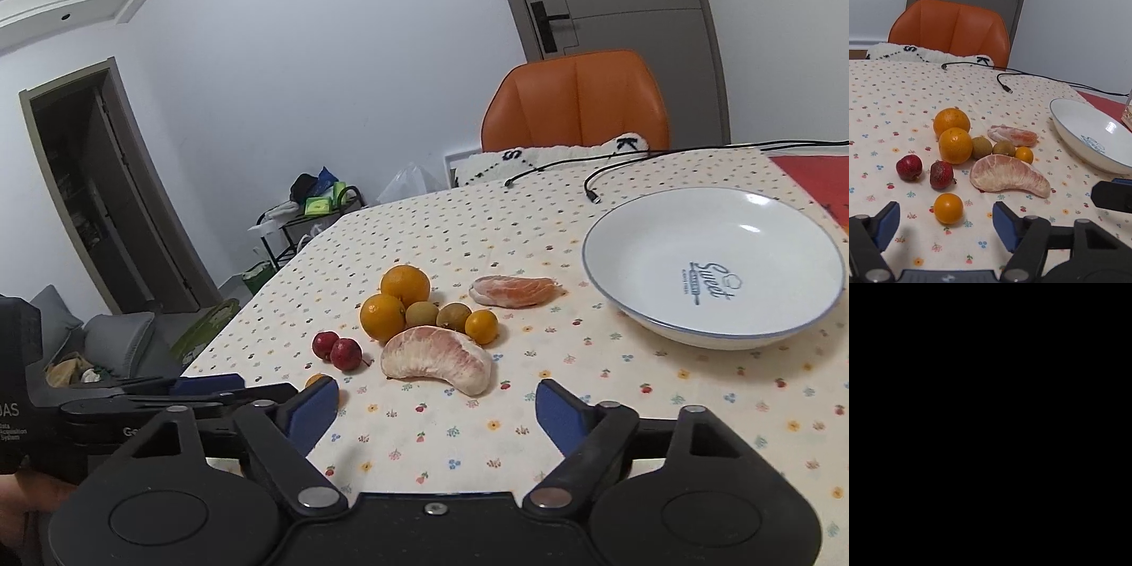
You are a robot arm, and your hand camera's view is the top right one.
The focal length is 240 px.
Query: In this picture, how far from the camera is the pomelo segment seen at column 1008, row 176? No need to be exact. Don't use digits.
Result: two hundred forty-six millimetres
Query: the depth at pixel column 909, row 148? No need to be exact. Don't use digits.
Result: two hundred fifty-six millimetres
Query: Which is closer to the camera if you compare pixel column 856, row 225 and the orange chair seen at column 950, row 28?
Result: pixel column 856, row 225
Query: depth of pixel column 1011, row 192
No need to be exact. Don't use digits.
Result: two hundred forty-six millimetres
